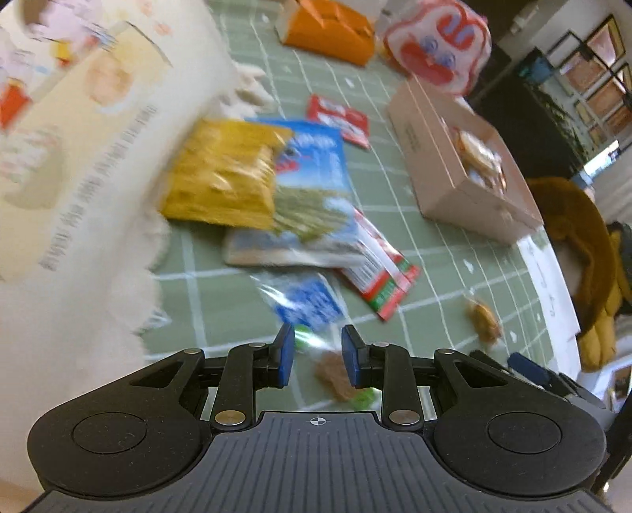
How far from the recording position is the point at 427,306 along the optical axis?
0.246 metres

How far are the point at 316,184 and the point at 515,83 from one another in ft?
7.941

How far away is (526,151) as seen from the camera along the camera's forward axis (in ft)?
5.360

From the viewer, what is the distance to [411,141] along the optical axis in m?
0.325

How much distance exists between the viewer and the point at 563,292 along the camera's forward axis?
16.42 inches

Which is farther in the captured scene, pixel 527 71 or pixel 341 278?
pixel 527 71

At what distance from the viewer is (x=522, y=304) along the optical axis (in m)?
0.327

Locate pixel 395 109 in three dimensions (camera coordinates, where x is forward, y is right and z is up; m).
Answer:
(0.360, 0.109, 0.209)

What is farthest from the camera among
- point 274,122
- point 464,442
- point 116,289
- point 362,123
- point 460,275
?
point 362,123

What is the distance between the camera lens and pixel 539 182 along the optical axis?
0.702 metres

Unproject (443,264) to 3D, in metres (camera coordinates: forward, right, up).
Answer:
(0.280, 0.128, -0.004)

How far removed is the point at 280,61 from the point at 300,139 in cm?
18.7

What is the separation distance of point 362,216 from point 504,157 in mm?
333

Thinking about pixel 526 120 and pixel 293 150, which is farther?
pixel 526 120

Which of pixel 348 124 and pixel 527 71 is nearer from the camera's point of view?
pixel 348 124

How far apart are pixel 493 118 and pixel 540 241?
2008mm

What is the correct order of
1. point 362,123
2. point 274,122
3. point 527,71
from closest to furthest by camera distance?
point 274,122
point 362,123
point 527,71

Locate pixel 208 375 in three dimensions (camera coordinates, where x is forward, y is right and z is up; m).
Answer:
(0.087, -0.035, -0.037)

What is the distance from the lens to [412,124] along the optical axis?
0.325 m

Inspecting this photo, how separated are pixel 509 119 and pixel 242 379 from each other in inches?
96.99

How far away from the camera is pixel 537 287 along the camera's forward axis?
1.219 ft

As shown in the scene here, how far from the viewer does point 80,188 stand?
0.353 feet

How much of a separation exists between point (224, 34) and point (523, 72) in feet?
7.769
